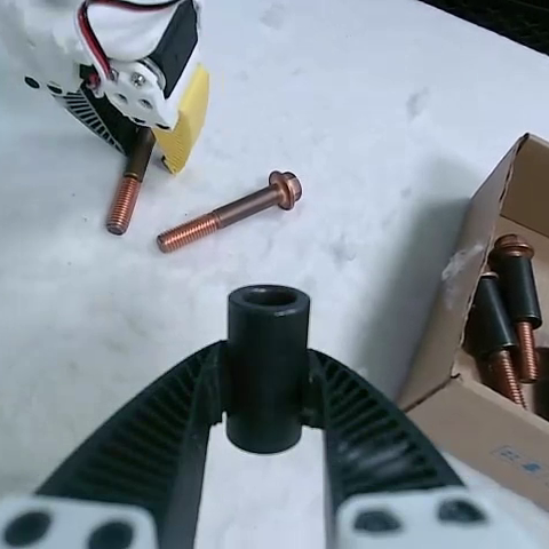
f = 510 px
### 4 centimetres: is the upright black sleeve wider than that?
no

### Need depth of the upright black sleeve from the camera. Roughly is fine. Spell it out.
twelve centimetres

### What's your best estimate of how long the upright black sleeve is? Roughly is fine. Spell it out.
four centimetres

